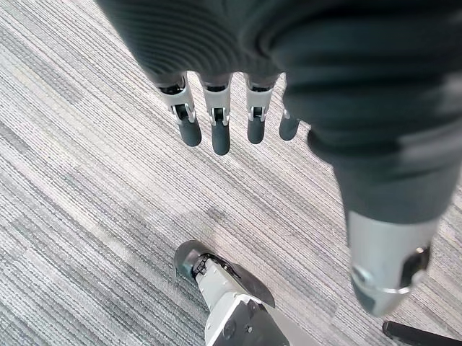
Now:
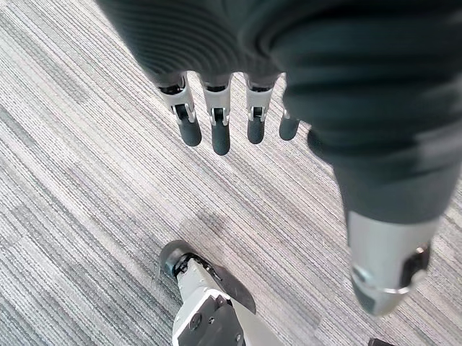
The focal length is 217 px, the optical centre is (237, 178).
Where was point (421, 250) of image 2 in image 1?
on the gripper
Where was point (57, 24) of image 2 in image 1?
[40, 19]
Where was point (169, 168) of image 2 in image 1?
[174, 167]
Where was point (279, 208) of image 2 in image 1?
[288, 201]
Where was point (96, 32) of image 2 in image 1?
[83, 25]
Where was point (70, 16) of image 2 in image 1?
[54, 9]
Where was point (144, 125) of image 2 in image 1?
[144, 124]
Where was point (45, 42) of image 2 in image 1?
[30, 38]
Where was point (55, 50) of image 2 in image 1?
[41, 46]
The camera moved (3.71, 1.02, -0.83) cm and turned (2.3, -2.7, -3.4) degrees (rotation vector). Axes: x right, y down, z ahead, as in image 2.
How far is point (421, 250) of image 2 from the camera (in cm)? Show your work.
In image 1: it moves with the camera, so can't triangulate
Depth ≈ 5.5 cm
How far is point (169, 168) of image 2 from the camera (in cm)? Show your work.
In image 1: (174, 167)
Lens distortion: small
Corrected for the turn = (174, 167) rotated by (-2.3, 2.7, 3.4) degrees = (186, 172)
Parallax in x = 186 - 169 = 17 px
Pixels from centre = 186 - 237 = -51 px
Depth = (focal length · move right - pixels from centre · move ahead) / parallax = (217 · 3.71 - (-51) · (-0.83)) / 17 = (805.07 - 42.33) / 17 = 762.74 / 17 = 44.9 cm
